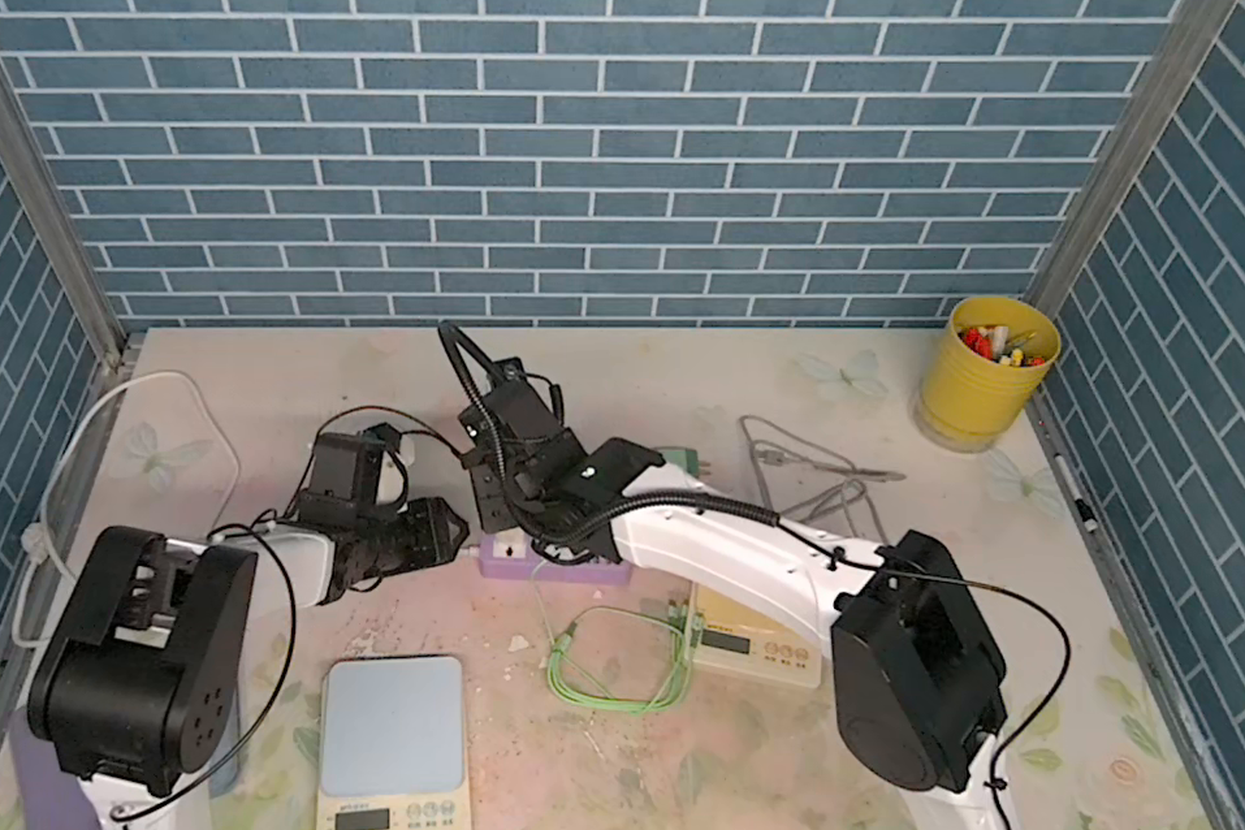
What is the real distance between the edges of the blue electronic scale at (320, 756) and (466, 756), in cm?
13.2
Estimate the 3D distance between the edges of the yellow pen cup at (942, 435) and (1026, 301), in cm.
17.0
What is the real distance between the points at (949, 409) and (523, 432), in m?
0.599
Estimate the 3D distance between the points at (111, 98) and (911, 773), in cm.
97.1
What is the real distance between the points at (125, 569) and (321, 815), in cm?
38.7
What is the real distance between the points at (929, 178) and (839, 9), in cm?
25.1
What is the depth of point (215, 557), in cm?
55.7
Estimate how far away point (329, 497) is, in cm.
82.0
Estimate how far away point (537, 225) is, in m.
1.142
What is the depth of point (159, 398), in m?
1.173
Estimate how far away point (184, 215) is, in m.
1.127
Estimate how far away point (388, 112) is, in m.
1.021
